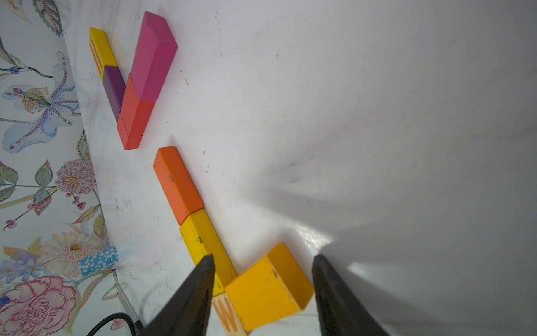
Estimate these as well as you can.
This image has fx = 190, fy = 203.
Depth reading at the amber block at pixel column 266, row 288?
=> 10.2 cm
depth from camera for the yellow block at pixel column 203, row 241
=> 14.2 cm
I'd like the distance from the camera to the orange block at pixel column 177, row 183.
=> 15.2 cm
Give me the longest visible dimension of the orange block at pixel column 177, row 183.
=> 5.8 cm
